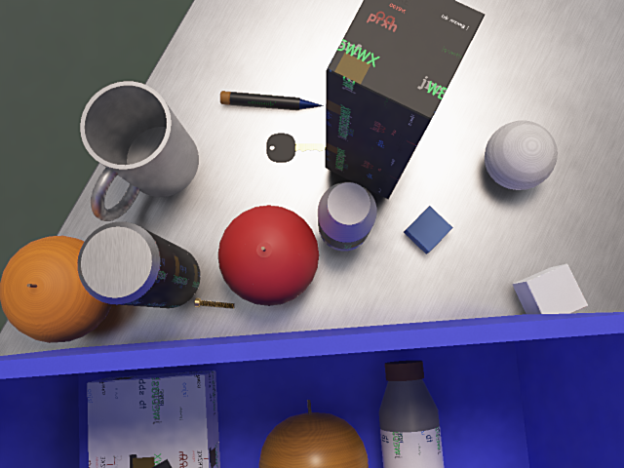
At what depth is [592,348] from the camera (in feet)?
1.138

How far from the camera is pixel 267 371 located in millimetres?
489

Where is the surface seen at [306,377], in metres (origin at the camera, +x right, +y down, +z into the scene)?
(-0.004, 0.119, 0.487)

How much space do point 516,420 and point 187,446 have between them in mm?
262

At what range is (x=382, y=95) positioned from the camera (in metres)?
0.310

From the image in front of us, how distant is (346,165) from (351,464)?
0.224 m

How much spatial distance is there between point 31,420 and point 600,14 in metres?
0.573

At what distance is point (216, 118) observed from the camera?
0.524 meters

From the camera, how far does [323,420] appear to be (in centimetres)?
42.8

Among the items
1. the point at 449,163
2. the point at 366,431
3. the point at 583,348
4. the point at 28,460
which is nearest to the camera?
the point at 583,348

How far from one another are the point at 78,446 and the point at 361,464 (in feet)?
0.768

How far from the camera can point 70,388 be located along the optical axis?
0.475m

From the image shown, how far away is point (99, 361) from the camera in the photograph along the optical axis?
27.8 cm

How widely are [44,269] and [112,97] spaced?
13.7 cm

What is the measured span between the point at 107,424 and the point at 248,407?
0.358 ft

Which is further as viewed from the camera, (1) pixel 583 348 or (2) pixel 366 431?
(2) pixel 366 431

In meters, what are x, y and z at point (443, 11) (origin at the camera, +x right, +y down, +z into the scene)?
(0.070, -0.119, 0.316)

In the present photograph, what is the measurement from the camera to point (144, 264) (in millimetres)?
371

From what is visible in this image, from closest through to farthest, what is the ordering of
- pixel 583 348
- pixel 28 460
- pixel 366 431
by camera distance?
pixel 583 348 < pixel 28 460 < pixel 366 431

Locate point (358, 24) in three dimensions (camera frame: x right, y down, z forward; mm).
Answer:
(25, -112, 315)

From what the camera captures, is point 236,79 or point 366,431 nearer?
point 366,431

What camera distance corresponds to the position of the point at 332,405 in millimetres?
484

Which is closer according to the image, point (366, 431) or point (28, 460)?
point (28, 460)
